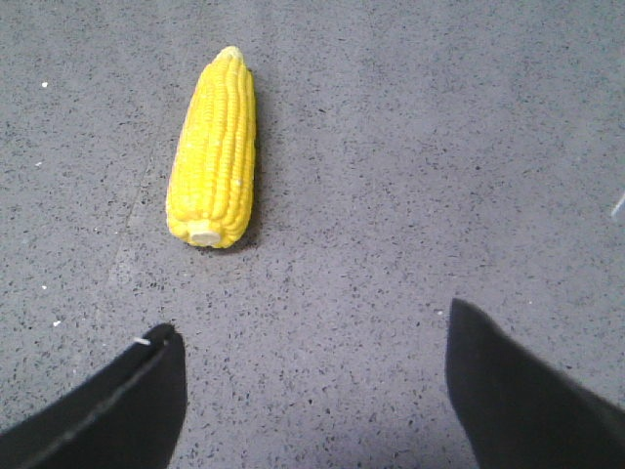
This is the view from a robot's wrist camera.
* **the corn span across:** 47 millimeters.
